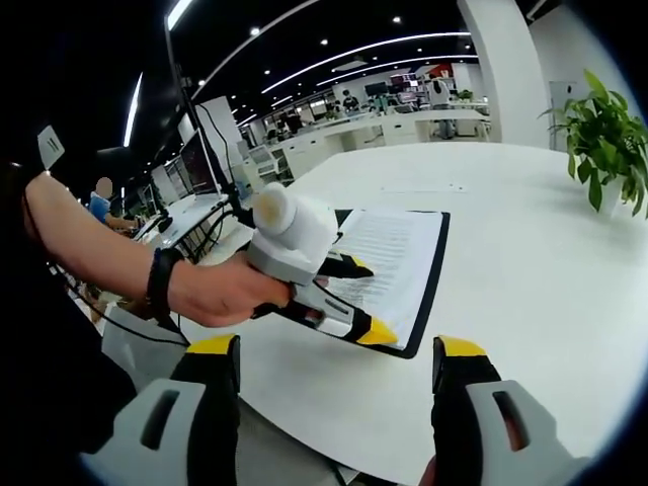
Please tell me whether pixel (436, 285) or pixel (312, 157) is farther from the camera. -> pixel (312, 157)
What distance is pixel (277, 259) from the camera at, in inches? Digits only. -> 6.8
How long would a straight line from pixel (436, 285) to pixel (362, 179) be, in inches? Digits only. -> 20.5
please estimate depth for pixel (362, 179)
Measure in inches. Digits only. -> 27.9
How far is pixel (426, 367) from where the picture was taken, in inches? Digits only. -> 7.8
